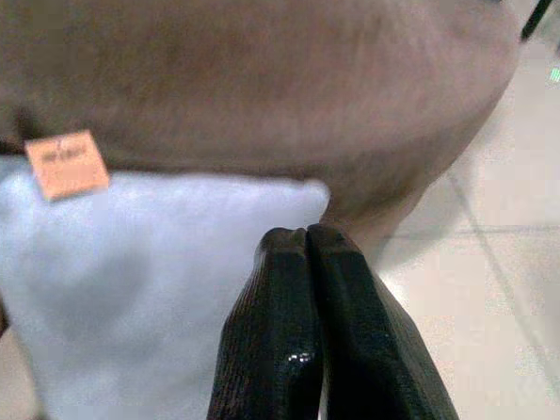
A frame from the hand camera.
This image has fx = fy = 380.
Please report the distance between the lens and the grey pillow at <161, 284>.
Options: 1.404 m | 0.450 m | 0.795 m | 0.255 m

0.255 m

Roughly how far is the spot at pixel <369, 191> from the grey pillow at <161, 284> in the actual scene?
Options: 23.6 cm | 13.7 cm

23.6 cm

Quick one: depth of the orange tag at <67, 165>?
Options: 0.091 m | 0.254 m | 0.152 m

0.254 m

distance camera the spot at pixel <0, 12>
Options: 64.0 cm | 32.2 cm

32.2 cm

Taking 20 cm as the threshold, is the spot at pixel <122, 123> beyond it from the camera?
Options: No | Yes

Yes

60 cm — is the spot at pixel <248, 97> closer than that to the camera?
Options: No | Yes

Yes

